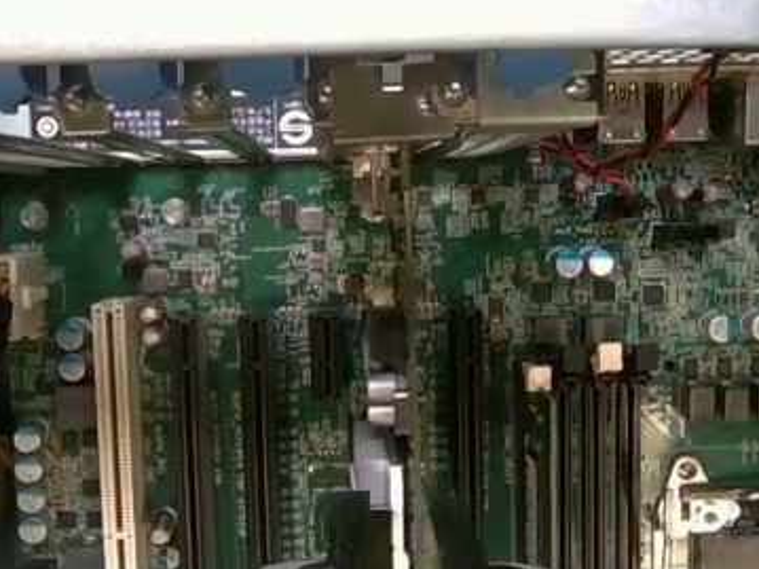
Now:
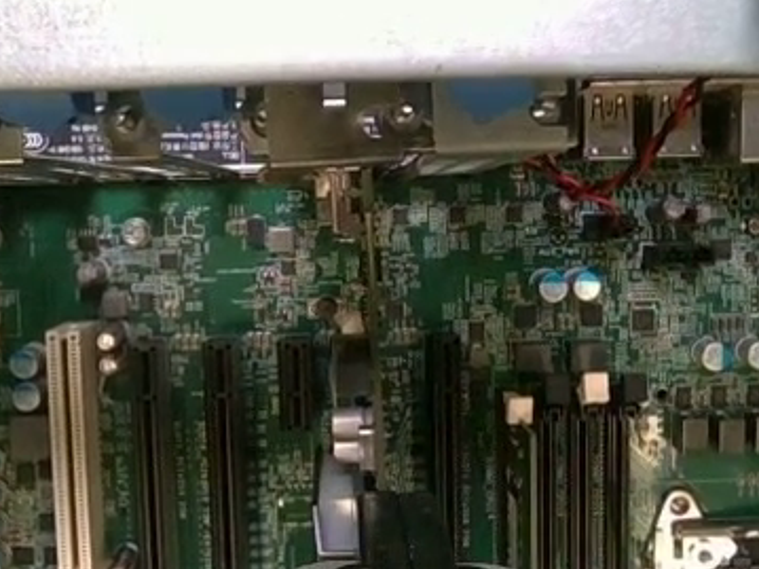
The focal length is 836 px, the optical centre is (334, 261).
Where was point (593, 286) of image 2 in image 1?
[606, 263]
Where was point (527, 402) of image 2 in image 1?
[545, 371]
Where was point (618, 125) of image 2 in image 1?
[630, 111]
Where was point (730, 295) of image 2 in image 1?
[734, 271]
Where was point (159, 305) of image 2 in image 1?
[197, 281]
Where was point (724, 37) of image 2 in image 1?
[745, 14]
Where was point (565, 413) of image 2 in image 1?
[581, 382]
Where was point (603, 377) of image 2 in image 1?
[617, 347]
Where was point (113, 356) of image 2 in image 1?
[155, 328]
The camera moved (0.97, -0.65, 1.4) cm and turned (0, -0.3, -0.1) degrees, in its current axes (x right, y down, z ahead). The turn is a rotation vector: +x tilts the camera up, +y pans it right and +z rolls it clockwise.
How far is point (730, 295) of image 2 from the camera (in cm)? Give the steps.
Same point in image 1: (734, 271)
Lens distortion: small
Without the rotation = (734, 271) rotated by (0, 0.3, 0.1) degrees = (739, 272)
Shift in y = 272 - 295 = -23 px
Pixels from centre = 272 - 261 = 11 px
Depth = (focal length × move down - pixels from centre × move ahead) / shift = (836 × (-0.65) - 11 × 1.4) / (-23) = (-543.4 - 15.4) / (-23) = -558.8 / (-23) = 24.3 cm
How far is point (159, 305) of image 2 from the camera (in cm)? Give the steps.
Same point in image 1: (197, 281)
Lens distortion: small
Without the rotation = (197, 281) rotated by (0, 0.3, 0.1) degrees = (201, 281)
Shift in x = 201 - 159 = 42 px
Pixels from centre = 201 - 334 = -133 px
Depth = (focal length × move right - pixels from centre × move ahead) / shift = (836 × 0.97 - (-133) × 1.4) / 42 = (810.92 - (-186.2)) / 42 = 997.12 / 42 = 23.7 cm
